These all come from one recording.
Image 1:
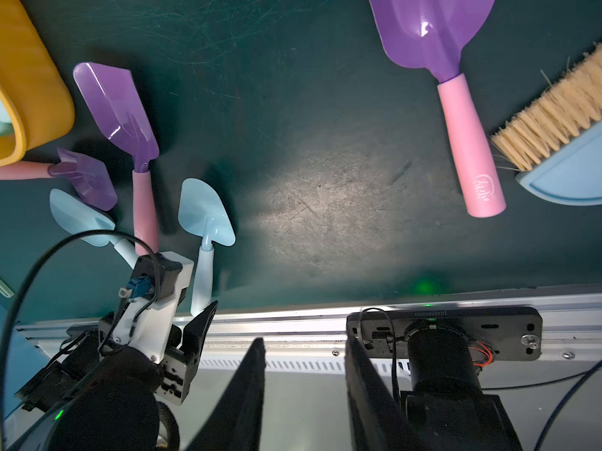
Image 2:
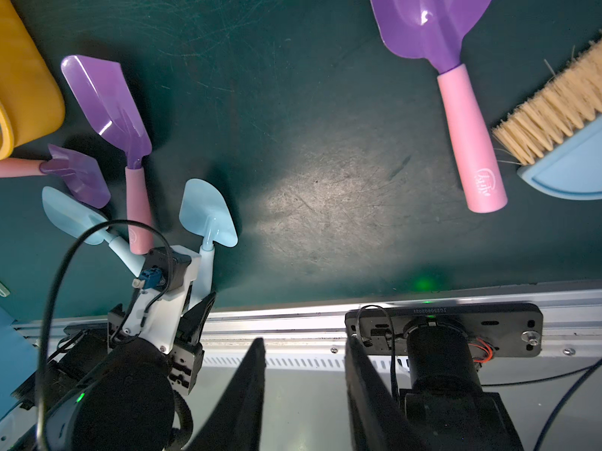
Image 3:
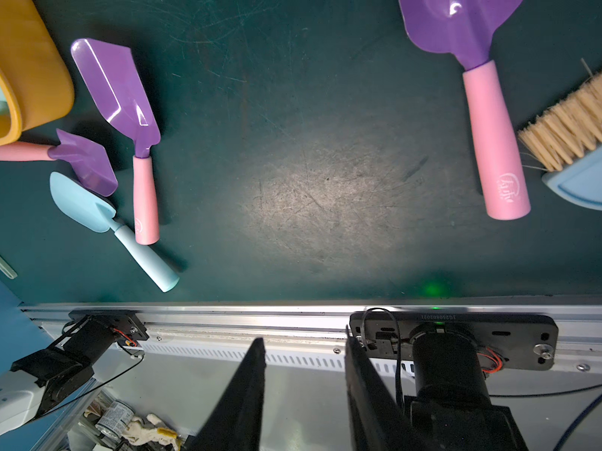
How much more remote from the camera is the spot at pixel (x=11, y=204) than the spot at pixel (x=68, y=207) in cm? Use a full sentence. Behind the spot at pixel (x=68, y=207), at a greater camera distance, sits the spot at pixel (x=11, y=204), by 6.0 cm.
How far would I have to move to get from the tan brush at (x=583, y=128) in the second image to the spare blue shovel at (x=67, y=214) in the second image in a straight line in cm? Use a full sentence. Measured in 3D, the distance from the tan brush at (x=583, y=128) in the second image to the spare blue shovel at (x=67, y=214) in the second image is 53.7 cm.
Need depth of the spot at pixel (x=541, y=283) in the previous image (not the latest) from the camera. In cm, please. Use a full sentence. The spot at pixel (x=541, y=283) in the previous image (not the latest) sits 24.5 cm from the camera.
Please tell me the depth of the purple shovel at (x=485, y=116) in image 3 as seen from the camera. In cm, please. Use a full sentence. Looking through the camera, the purple shovel at (x=485, y=116) in image 3 is about 16.4 cm away.
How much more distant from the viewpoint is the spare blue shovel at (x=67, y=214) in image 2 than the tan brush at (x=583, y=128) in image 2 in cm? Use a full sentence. The offset in depth of the spare blue shovel at (x=67, y=214) in image 2 relative to the tan brush at (x=583, y=128) in image 2 is 16.7 cm.
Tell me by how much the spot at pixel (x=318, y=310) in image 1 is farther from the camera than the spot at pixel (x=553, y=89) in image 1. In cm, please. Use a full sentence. The spot at pixel (x=318, y=310) in image 1 is more remote from the camera than the spot at pixel (x=553, y=89) in image 1 by 16.9 cm.
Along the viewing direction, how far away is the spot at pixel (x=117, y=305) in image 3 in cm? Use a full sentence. Judging by eye, the spot at pixel (x=117, y=305) in image 3 is 48.2 cm from the camera.
